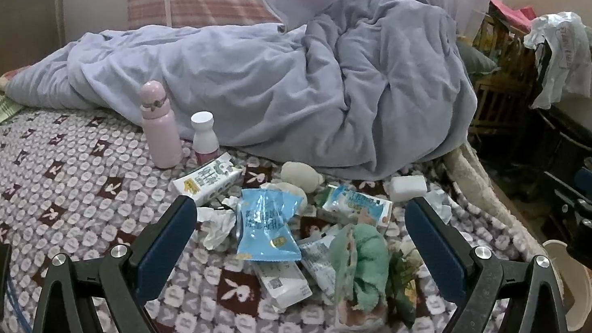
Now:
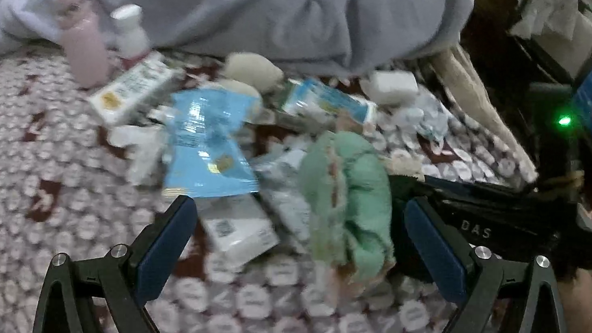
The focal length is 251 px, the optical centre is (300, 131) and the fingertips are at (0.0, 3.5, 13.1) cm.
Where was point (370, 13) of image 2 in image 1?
[390, 128]
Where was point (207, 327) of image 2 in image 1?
out of view
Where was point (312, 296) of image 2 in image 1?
out of view
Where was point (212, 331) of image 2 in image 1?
out of view
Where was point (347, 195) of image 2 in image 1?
[357, 260]
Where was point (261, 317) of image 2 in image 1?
out of view
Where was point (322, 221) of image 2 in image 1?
[341, 275]
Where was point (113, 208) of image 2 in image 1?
[190, 262]
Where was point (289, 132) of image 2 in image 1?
[326, 223]
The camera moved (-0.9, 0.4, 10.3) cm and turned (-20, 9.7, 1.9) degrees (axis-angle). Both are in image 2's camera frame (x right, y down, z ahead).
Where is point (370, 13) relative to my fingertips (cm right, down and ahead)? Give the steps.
Match in image 1: (390, 128)
Lens distortion: too large to triangulate
Depth by eye ~ 28.4 cm
Right of the camera ~ 8.9 cm
Down from the camera ~ -15.0 cm
From the fingertips = (right, down, depth) - fingertips = (8.9, -15.0, 28.4) - (0.0, 3.5, 13.1) = (8.9, -18.5, 15.3) cm
Between the fingers? no
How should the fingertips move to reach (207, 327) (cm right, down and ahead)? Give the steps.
Match in image 1: out of view, so can't triangulate
Depth by eye ~ 13.3 cm
Right of the camera ~ -6.8 cm
Down from the camera ~ 14.5 cm
From the fingertips = (right, down, depth) - fingertips = (-6.8, 14.5, 13.3) - (0.0, 3.5, 13.1) = (-6.8, 11.0, 0.2) cm
Between the fingers? no
